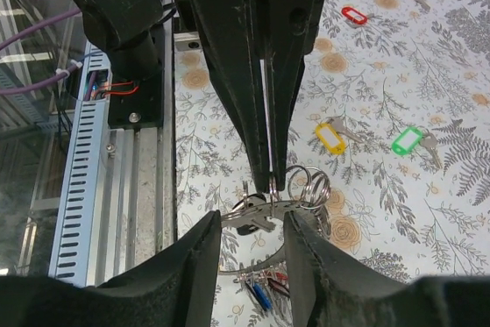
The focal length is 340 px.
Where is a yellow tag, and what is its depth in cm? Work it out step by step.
Position in the image: (332, 140)
Opposite edges: (318, 125), (343, 152)
Size in the image = sqrt((343 - 318)^2 + (152 - 125)^2) = 37 px
Actual size ≈ 4.7 cm
Depth = focal length * actual size / size in the image = 340 * 4.7 / 37 = 43.2 cm
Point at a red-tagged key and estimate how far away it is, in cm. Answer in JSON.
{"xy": [351, 13], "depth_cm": 55.5}
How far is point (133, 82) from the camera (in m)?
0.466
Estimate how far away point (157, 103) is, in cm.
45.2
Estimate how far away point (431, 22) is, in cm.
55.0
